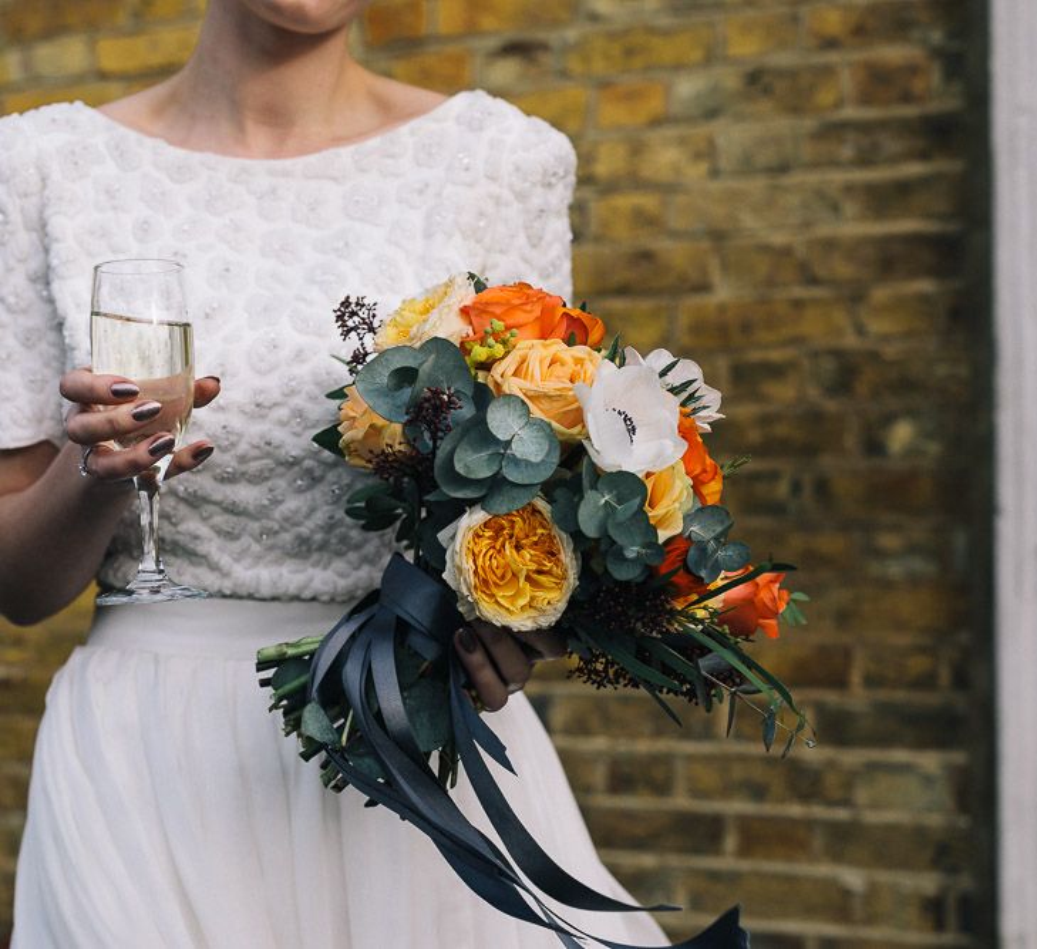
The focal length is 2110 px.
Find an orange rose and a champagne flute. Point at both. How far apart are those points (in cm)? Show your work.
Orange rose: pixel (548, 382), depth ≈ 128.8 cm
Champagne flute: pixel (161, 377), depth ≈ 129.3 cm
Offset in the image plane ≈ 23.7 cm
Depth offset = 129.3 − 128.8 = 0.5 cm
Total distance = √(offset in the image plane² + depth offset²) = √(23.7² + 0.5²) = 23.7 cm
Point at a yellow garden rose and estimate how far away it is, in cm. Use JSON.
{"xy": [512, 566], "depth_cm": 126.9}
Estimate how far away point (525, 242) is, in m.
1.621
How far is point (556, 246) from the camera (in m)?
1.647
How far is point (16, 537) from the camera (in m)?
1.497
